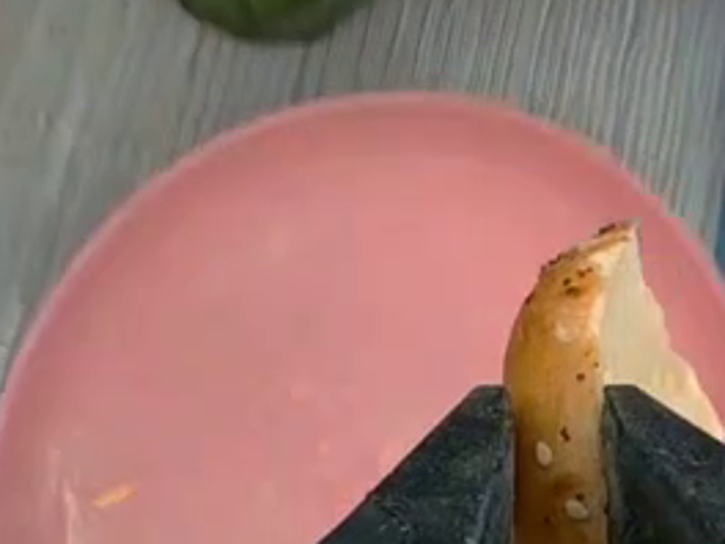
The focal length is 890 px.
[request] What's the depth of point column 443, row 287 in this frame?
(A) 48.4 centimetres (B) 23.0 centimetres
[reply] B
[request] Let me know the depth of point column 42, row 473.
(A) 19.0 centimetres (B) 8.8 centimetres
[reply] A
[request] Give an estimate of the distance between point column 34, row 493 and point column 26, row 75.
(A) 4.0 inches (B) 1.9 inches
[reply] A
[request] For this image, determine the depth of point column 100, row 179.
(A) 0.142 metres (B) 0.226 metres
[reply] B
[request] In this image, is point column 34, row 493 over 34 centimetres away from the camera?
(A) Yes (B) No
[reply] B
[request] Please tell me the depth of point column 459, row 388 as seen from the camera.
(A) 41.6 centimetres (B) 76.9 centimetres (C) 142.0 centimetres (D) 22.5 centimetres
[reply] D
